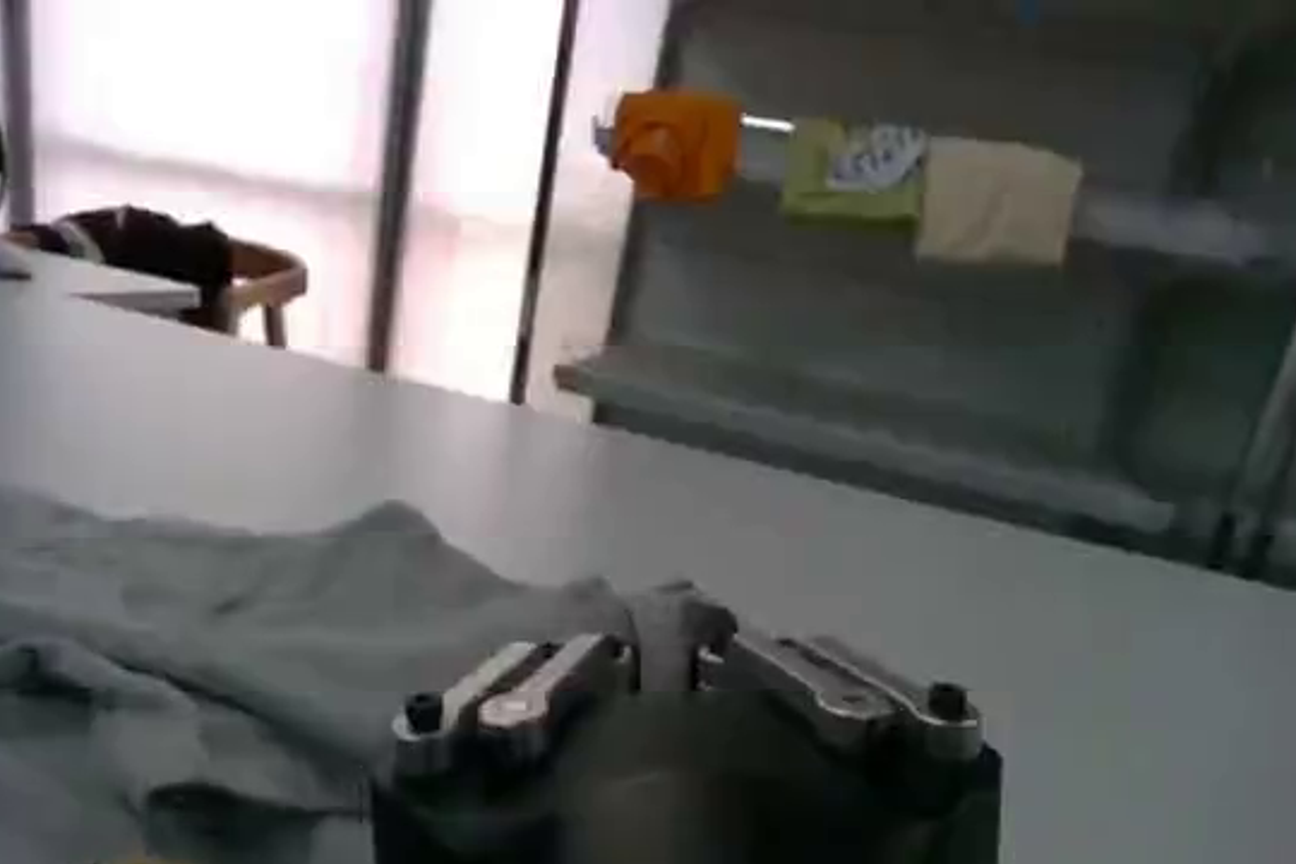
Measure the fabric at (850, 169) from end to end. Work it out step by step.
Physical size ≈ 17.9 cm
Endpoints: (787, 166), (921, 174)
Size in the image = √((921 − 787)² + (174 − 166)²) = 134 px
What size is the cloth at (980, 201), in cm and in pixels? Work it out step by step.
Physical size ≈ 18.6 cm
Endpoints: (925, 195), (1070, 213)
Size in the image = √((1070 − 925)² + (213 − 195)²) = 146 px
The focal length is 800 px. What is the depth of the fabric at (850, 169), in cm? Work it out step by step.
Depth = focal length × physical size / size in the image = 800 × 17.9 / 134 = 106.9 cm
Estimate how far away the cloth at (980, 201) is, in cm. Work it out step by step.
Depth = focal length × physical size / size in the image = 800 × 18.6 / 146 = 101.9 cm
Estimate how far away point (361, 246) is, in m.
2.011
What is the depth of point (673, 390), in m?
1.218
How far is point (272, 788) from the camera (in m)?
0.223
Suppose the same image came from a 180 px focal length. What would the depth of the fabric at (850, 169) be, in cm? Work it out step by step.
Depth = focal length × physical size / size in the image = 180 × 17.9 / 134 = 24.0 cm
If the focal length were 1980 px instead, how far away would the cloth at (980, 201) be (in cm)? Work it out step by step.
Depth = focal length × physical size / size in the image = 1980 × 18.6 / 146 = 252.2 cm
